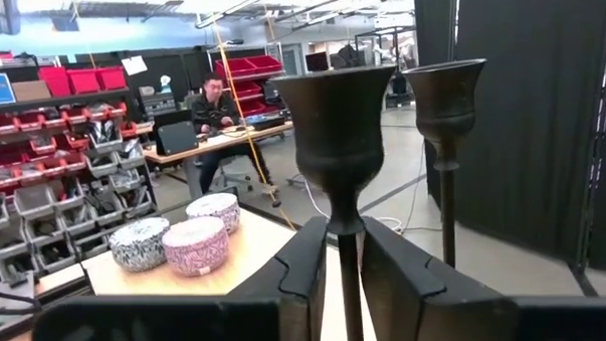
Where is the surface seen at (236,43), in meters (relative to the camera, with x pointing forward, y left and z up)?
(5.056, 1.029, 1.967)

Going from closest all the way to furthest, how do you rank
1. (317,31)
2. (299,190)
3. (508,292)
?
(508,292), (299,190), (317,31)

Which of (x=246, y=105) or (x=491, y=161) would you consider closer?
(x=491, y=161)

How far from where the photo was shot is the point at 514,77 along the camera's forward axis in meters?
1.67

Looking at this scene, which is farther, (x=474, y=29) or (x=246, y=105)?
(x=246, y=105)

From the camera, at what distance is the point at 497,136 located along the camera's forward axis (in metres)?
1.82

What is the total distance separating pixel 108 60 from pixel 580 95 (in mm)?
4990

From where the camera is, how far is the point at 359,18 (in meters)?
5.22

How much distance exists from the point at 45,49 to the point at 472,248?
514.3 cm

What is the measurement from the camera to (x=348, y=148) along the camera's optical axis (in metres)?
0.08

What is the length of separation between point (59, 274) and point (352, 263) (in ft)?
2.52

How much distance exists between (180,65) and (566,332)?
215.10 inches

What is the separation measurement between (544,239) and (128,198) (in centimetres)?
245.8

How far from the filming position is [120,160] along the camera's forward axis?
1.98 meters

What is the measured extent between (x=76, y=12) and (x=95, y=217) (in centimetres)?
367.5

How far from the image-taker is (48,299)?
21.79 inches

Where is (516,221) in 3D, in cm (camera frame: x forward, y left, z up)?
(183.4, -122.6, -29.5)

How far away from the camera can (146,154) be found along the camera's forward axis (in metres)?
2.15

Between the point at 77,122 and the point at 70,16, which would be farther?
the point at 70,16

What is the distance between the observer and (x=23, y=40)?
3962 millimetres

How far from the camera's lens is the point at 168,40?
4.88 metres

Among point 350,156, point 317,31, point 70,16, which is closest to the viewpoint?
point 350,156

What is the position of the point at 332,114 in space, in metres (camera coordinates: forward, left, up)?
(0.081, -0.007, 0.014)
